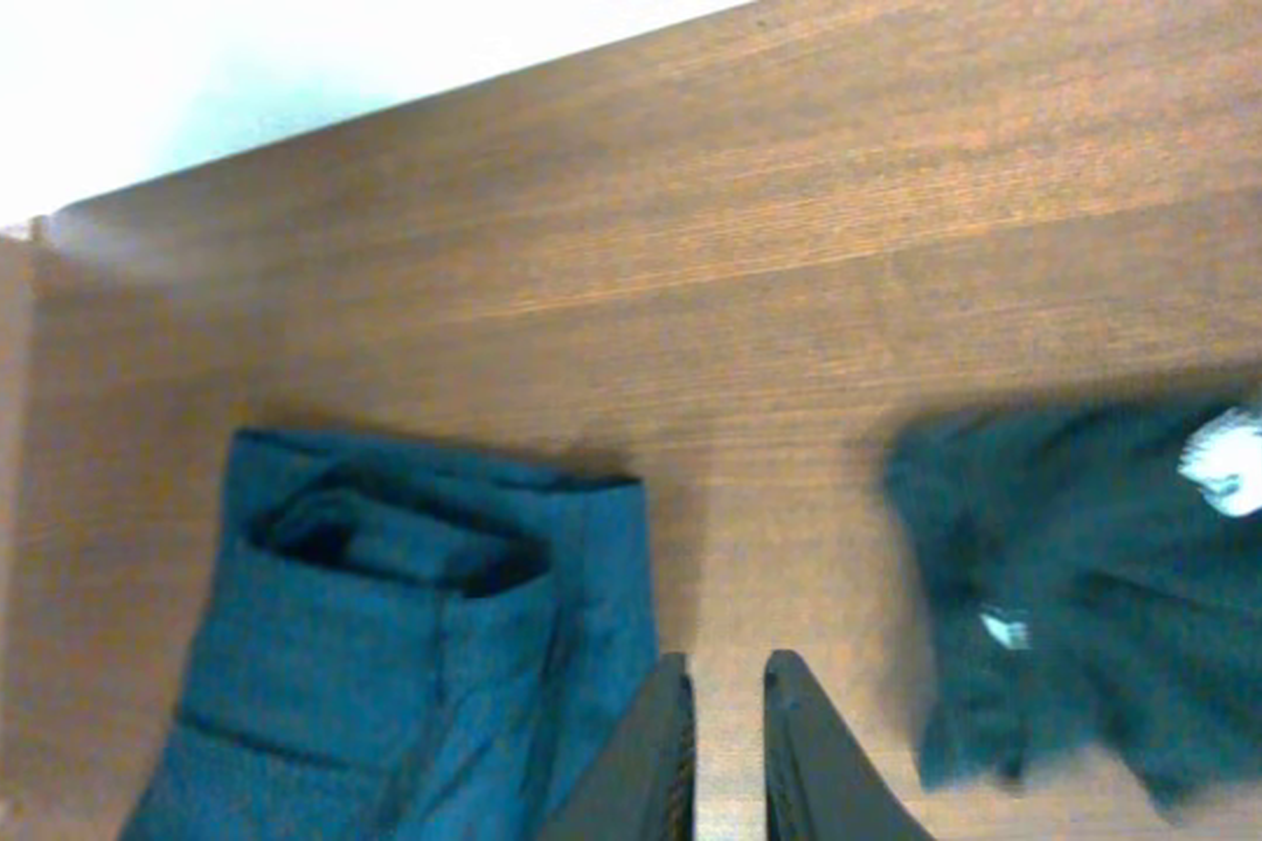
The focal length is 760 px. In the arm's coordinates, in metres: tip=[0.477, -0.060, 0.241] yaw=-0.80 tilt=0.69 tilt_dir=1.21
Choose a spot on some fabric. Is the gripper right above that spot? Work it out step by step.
Fabric: at (424, 652)
Where the gripper would land: (925, 590)
Error right in the picture ≈ -0.228 m
Error up in the picture ≈ -0.032 m
Picture right, in the arm's axes = (cos(yaw), sin(yaw)) = (cos(-0.80), sin(-0.80)) = (0.697, -0.717)
Picture up, in the arm's axes = (-sin(yaw), cos(yaw)) = (0.717, 0.697)
Move = error right × picture right + error up × picture up = -0.228 × (0.697, -0.717) + (-0.032) × (0.717, 0.697) = (-0.182, 0.141) m
Goal = tip + move = (0.477, -0.060) + (-0.182, 0.141) = (0.295, 0.081) m
Length of the move = √((-0.182)² + 0.141²) = 0.230 m
Lined up (within 0.02 m)? 0.230 ≥ 0.02, so no
